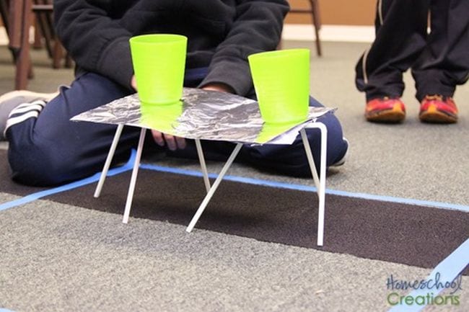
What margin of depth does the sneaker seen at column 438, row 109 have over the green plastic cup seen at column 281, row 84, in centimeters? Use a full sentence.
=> How much farther the sneaker seen at column 438, row 109 is than the green plastic cup seen at column 281, row 84 from the camera: 81 cm.
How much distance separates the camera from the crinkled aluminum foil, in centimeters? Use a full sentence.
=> The z-distance from the camera to the crinkled aluminum foil is 141 cm.
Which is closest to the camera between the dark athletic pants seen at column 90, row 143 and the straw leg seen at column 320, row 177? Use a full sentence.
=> In the comparison between the dark athletic pants seen at column 90, row 143 and the straw leg seen at column 320, row 177, the closer to the camera is the straw leg.
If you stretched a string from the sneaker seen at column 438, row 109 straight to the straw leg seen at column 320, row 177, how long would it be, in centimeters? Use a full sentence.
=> The vector from the sneaker seen at column 438, row 109 to the straw leg seen at column 320, row 177 has a length of 85 cm.
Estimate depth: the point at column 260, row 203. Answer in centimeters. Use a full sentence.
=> From the viewpoint of this photo, the point at column 260, row 203 is 156 cm away.
